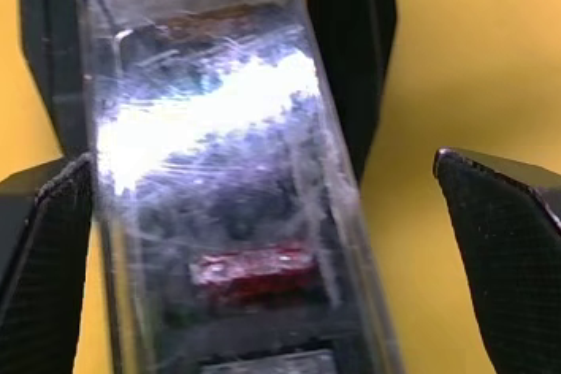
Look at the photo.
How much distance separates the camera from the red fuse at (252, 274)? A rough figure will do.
10 cm
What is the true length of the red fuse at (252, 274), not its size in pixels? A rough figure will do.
2 cm
